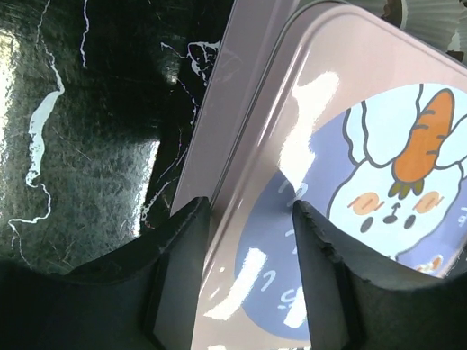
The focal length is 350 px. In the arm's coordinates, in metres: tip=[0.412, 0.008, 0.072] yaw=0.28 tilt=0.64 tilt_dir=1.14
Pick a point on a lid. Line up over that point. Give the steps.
Lid: at (368, 126)
Spot straight below the gripper: (250, 206)
Gap right in the picture ≈ 0.052 m
Gap up in the picture ≈ 0.032 m
Picture right, in the arm's axes = (cos(yaw), sin(yaw)) = (cos(0.28), sin(0.28)) = (0.961, 0.276)
Picture up, in the arm's axes = (-sin(yaw), cos(yaw)) = (-0.276, 0.961)
Move = gap right × picture right + gap up × picture up = 0.052 × (0.961, 0.276) + 0.032 × (-0.276, 0.961) = (0.041, 0.045) m
New position = tip + move = (0.412, 0.008) + (0.041, 0.045) = (0.453, 0.053) m
Distance to move = √(0.041² + 0.045²) = 0.061 m
Lined up before moving (within 0.02 m)? 0.061 ≥ 0.02, so no
